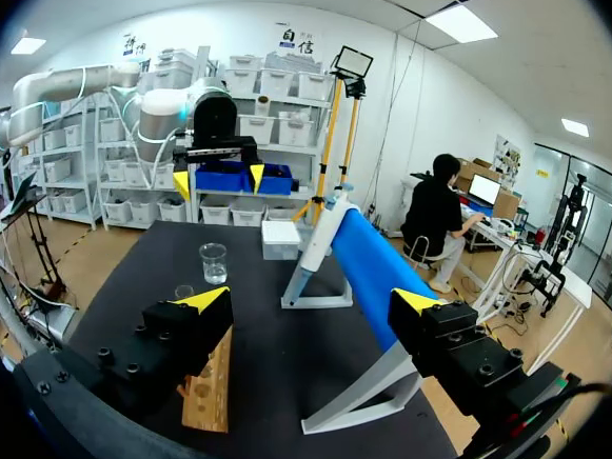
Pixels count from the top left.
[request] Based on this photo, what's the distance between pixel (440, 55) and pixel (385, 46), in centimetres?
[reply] approximately 93.7 centimetres
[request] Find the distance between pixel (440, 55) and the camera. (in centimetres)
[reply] approximately 189.6 centimetres
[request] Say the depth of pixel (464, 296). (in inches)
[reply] approximately 65.5 inches
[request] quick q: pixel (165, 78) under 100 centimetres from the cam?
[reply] no
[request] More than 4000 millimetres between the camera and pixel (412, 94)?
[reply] no
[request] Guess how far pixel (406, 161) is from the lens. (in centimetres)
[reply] approximately 254.5 centimetres
